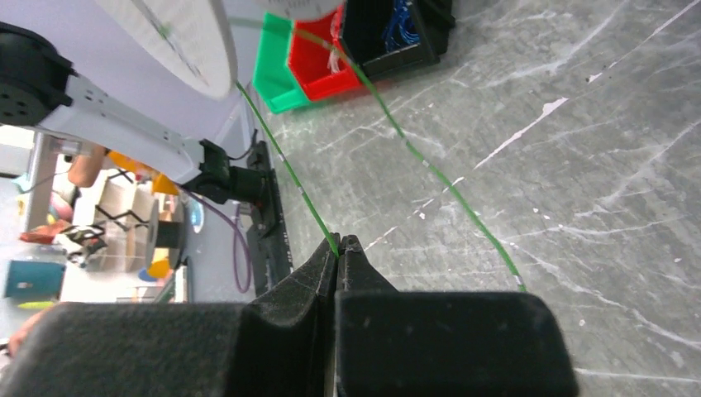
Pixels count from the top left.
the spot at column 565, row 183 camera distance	29.4 cm.
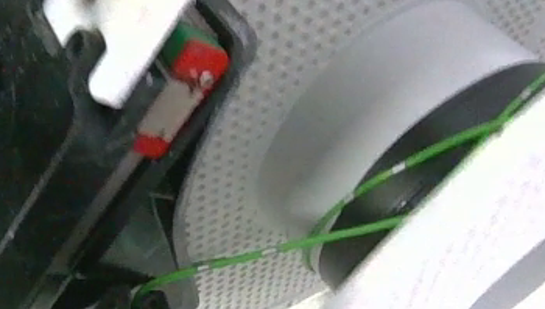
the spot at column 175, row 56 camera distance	9.0 cm.
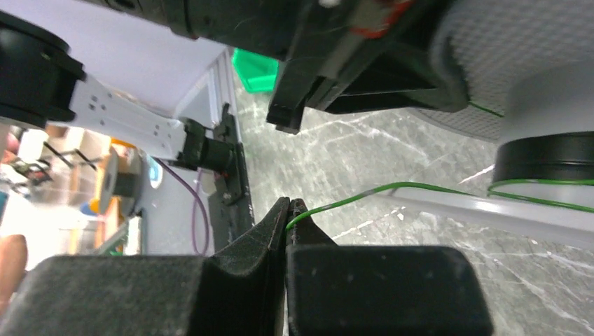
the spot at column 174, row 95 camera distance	84.6 cm.
